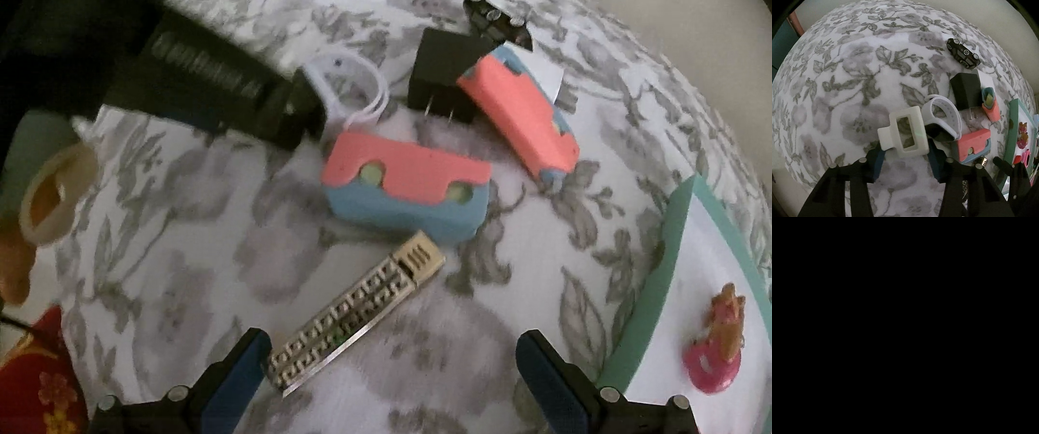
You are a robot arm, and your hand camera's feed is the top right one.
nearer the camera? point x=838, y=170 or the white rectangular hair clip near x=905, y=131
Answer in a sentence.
That's point x=838, y=170.
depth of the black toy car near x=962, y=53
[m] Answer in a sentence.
The camera is 0.135 meters from the black toy car near x=962, y=53.
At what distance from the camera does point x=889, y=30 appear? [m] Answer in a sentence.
I'd estimate 0.161 meters.
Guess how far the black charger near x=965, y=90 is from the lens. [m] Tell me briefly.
Roughly 0.116 meters from the viewpoint.
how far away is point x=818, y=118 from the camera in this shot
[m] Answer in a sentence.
That's 0.120 meters.
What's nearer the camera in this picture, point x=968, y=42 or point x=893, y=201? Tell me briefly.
Going with point x=893, y=201.
